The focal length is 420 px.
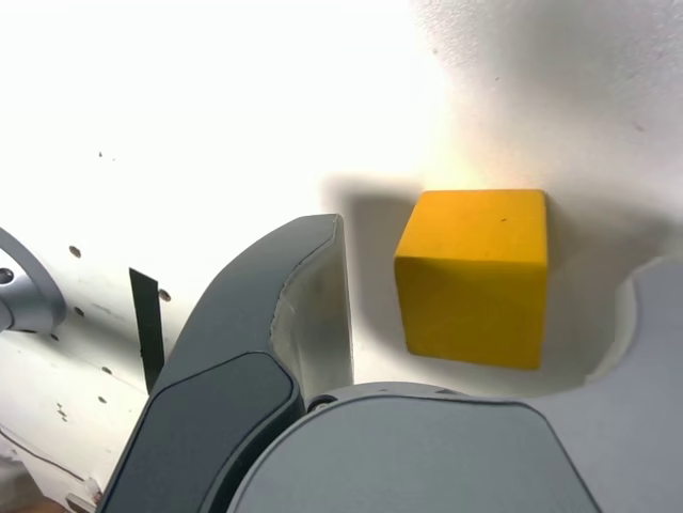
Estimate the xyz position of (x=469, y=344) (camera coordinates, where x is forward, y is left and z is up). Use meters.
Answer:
(0.119, -0.037, -0.025)

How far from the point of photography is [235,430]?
0.063m

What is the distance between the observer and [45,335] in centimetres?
34.7

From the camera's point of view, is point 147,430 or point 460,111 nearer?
point 147,430

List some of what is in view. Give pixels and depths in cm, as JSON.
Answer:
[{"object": "yellow cube", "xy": [476, 275], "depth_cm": 10.8}]

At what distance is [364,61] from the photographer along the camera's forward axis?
12.8 centimetres

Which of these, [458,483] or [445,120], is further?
[445,120]

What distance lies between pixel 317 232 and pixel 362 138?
0.051 m

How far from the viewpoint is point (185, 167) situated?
18.0 cm

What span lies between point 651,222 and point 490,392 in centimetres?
10.3

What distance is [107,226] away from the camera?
0.226 metres

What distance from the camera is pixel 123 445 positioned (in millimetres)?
443

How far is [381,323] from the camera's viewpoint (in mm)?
193

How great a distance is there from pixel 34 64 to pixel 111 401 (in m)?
0.305

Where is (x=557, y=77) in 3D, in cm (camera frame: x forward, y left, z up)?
(11.2, -5.9, 4.9)

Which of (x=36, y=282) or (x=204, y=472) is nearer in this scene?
(x=204, y=472)

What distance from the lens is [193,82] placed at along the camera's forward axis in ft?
0.507

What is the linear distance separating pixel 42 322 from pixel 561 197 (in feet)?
1.106
